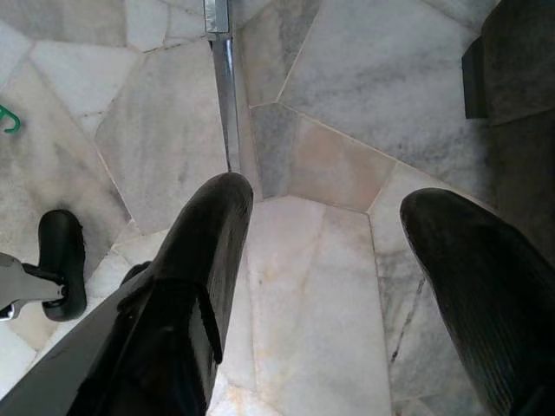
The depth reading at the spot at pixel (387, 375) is 66.9 cm.
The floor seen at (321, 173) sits 64.3 cm from the camera.
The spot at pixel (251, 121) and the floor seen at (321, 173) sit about 15.8 cm from each other.
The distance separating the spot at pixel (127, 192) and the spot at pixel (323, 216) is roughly 35.5 cm.
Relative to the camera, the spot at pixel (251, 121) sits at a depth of 63.2 cm.
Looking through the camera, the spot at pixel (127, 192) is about 62.6 cm away.
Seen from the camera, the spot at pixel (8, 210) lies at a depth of 61.6 cm.
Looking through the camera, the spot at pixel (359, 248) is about 65.3 cm away.
